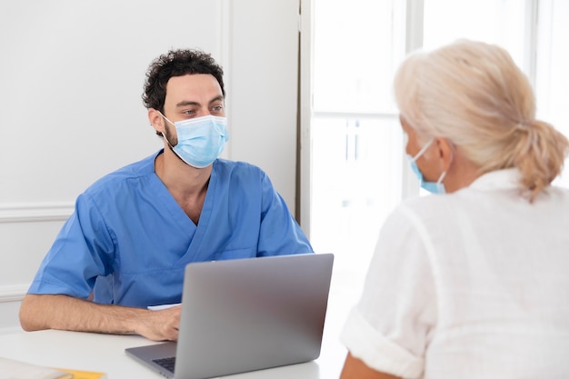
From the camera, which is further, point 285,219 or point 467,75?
point 285,219

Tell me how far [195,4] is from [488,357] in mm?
1986

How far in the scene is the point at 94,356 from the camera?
137 centimetres

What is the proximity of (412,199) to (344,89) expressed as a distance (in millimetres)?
2144

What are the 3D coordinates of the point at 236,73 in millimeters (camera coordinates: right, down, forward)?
(-187, -456, 2656)

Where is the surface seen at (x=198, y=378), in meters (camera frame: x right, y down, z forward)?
(-0.16, 0.34, 1.23)

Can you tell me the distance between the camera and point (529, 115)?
0.98 meters

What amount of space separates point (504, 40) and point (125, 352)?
2.88m

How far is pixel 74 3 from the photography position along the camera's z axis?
2.33 m

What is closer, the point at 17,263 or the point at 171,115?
the point at 171,115

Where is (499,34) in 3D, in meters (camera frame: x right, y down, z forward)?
(1.13, -0.82, 3.56)

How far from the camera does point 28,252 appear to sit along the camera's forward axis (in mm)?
2307

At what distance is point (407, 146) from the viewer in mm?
1062

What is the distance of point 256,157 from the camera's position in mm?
2719

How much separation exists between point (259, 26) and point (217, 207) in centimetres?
106

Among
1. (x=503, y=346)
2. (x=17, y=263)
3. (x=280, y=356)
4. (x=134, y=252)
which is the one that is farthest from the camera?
(x=17, y=263)

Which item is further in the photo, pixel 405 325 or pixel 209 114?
pixel 209 114

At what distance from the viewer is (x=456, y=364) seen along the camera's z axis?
34.9 inches

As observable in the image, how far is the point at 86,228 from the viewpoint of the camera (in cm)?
173

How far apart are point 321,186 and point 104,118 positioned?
41.0 inches

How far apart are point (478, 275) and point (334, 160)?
218 centimetres

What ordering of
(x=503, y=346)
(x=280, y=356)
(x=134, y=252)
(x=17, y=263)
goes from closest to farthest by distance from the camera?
1. (x=503, y=346)
2. (x=280, y=356)
3. (x=134, y=252)
4. (x=17, y=263)

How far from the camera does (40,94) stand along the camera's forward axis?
2289 mm
